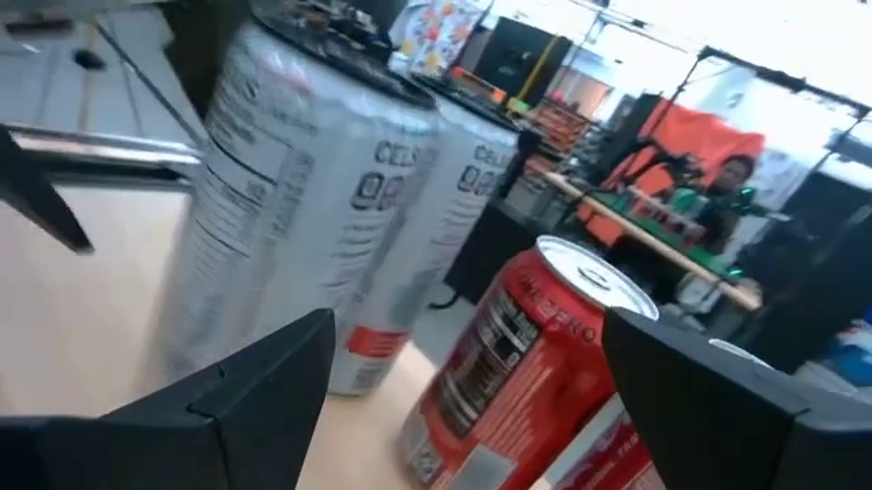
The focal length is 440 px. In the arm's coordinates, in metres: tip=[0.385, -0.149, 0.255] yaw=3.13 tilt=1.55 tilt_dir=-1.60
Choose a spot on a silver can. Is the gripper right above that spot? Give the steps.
Silver can: pixel (433, 223)
Spot straight below the gripper: below the picture
Error right in the picture ~ -0.007 m
Error up in the picture ~ 0.083 m
Picture right, in the arm's axes = (cos(yaw), sin(yaw)) = (cos(3.13), sin(3.13)) = (-1.000, 0.012)
Picture up, in the arm's axes = (-sin(yaw), cos(yaw)) = (-0.012, -1.000)
Move = error right * picture right + error up * picture up = -0.007 * (-1.000, 0.012) + 0.083 * (-0.012, -1.000) = (0.006, -0.083) m
Goal = tip + move = (0.385, -0.149) + (0.006, -0.083) = (0.391, -0.232) m
Length of the move = sqrt(0.006**2 + (-0.083)**2) = 0.083 m
Lined up (within 0.02 m)? 0.083 >= 0.02, so no
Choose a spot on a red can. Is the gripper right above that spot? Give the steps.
Red can: pixel (522, 385)
Spot straight below the gripper: below the picture
Error right in the picture ~ 0.044 m
Error up in the picture ~ 0.039 m
Picture right, in the arm's axes = (cos(yaw), sin(yaw)) = (cos(3.13), sin(3.13)) = (-1.000, 0.012)
Picture up, in the arm's axes = (-sin(yaw), cos(yaw)) = (-0.012, -1.000)
Move = error right * picture right + error up * picture up = 0.044 * (-1.000, 0.012) + 0.039 * (-0.012, -1.000) = (-0.044, -0.038) m
Goal = tip + move = (0.385, -0.149) + (-0.044, -0.038) = (0.341, -0.187) m
Length of the move = sqrt((-0.044)**2 + (-0.038)**2) = 0.058 m
Lined up (within 0.02 m)? 0.058 >= 0.02, so no
